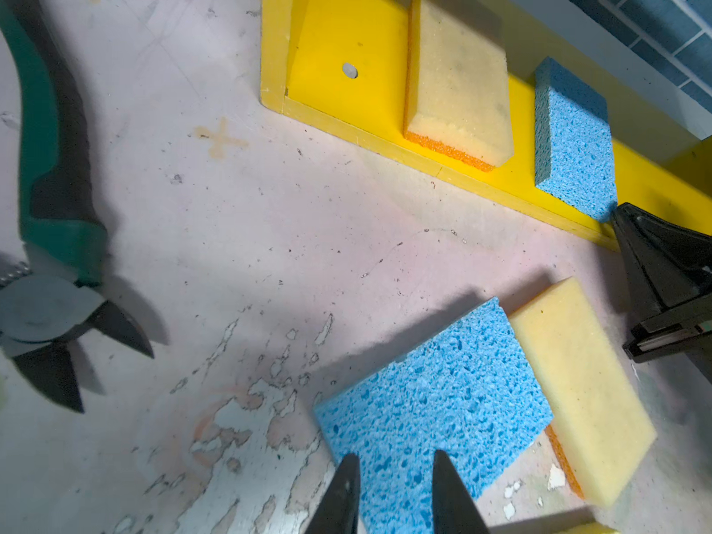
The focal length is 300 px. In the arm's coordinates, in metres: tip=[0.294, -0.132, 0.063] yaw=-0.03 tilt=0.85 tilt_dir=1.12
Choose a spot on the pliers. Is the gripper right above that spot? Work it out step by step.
Pliers: at (44, 305)
Spot straight below the gripper: (350, 444)
Error right in the image: about -0.109 m
Error up in the image: about 0.048 m
Image right, in the arm's axes = (cos(yaw), sin(yaw)) = (cos(-0.03), sin(-0.03)) = (1.000, -0.030)
Image up, in the arm's axes = (-sin(yaw), cos(yaw)) = (0.030, 1.000)
Move = error right * image right + error up * image up = -0.109 * (1.000, -0.030) + 0.048 * (0.030, 1.000) = (-0.108, 0.051) m
Target = tip + move = (0.294, -0.132) + (-0.108, 0.051) = (0.186, -0.081) m
Distance to move = sqrt((-0.108)^2 + 0.051^2) = 0.119 m
Lined up (within 0.02 m)? 0.119 >= 0.02, so no
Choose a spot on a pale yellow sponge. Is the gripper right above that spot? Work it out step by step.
Pale yellow sponge: at (601, 427)
Spot straight below the gripper: (350, 444)
Error right in the image: about 0.159 m
Error up in the image: about -0.001 m
Image right, in the arm's axes = (cos(yaw), sin(yaw)) = (cos(-0.03), sin(-0.03)) = (1.000, -0.030)
Image up, in the arm's axes = (-sin(yaw), cos(yaw)) = (0.030, 1.000)
Move = error right * image right + error up * image up = 0.159 * (1.000, -0.030) + (-0.001) * (0.030, 1.000) = (0.159, -0.006) m
Target = tip + move = (0.294, -0.132) + (0.159, -0.006) = (0.453, -0.138) m
Distance to move = sqrt(0.159^2 + (-0.006)^2) = 0.159 m
Lined up (within 0.02 m)? 0.159 >= 0.02, so no
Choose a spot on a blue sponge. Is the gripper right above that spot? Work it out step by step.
Blue sponge: at (459, 399)
Spot straight below the gripper: (350, 444)
Error right in the image: about 0.057 m
Error up in the image: about 0.016 m
Image right, in the arm's axes = (cos(yaw), sin(yaw)) = (cos(-0.03), sin(-0.03)) = (1.000, -0.030)
Image up, in the arm's axes = (-sin(yaw), cos(yaw)) = (0.030, 1.000)
Move = error right * image right + error up * image up = 0.057 * (1.000, -0.030) + 0.016 * (0.030, 1.000) = (0.057, 0.014) m
Target = tip + move = (0.294, -0.132) + (0.057, 0.014) = (0.351, -0.118) m
Distance to move = sqrt(0.057^2 + 0.014^2) = 0.059 m
Lined up (within 0.02 m)? 0.059 >= 0.02, so no
